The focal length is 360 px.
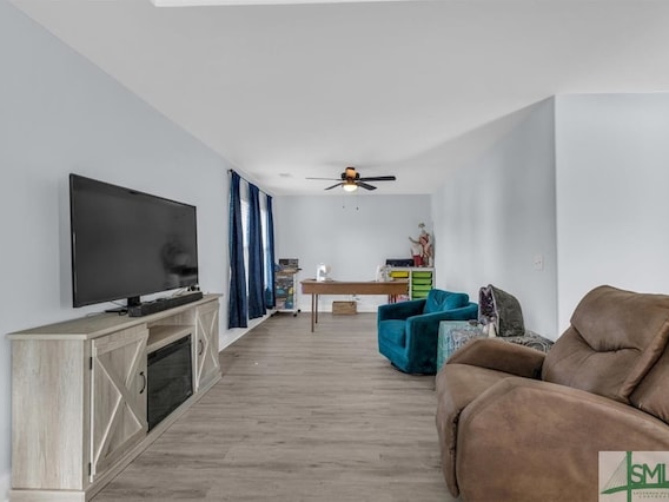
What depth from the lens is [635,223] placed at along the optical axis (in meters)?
2.59

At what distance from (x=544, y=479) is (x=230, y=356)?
3.41m

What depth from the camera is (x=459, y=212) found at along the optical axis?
16.5ft

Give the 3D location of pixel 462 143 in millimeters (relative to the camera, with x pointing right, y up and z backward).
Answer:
(1341, 1129, -3764)

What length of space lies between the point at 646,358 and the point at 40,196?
2903mm

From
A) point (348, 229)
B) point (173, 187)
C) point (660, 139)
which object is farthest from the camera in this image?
point (348, 229)

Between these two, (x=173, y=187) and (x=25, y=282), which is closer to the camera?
(x=25, y=282)

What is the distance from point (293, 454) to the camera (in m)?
2.11

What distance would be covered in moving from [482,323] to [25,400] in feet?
9.71

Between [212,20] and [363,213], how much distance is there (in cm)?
549

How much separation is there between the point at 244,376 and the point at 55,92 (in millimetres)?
2594

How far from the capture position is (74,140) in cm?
217

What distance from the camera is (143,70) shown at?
236 cm

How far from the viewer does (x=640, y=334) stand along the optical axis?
4.86ft

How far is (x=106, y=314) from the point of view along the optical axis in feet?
7.50

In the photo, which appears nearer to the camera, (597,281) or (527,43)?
(527,43)

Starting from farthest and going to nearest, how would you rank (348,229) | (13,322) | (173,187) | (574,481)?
(348,229) → (173,187) → (13,322) → (574,481)

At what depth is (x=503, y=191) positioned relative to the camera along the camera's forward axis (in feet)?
11.5

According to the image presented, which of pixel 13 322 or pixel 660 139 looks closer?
pixel 13 322

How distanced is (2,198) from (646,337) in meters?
2.90

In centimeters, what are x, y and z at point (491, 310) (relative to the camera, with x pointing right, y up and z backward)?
(125, -47, -286)

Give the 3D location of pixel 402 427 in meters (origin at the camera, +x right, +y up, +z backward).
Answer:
(0.45, -1.18, -2.41)

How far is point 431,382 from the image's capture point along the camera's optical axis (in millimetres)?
3281
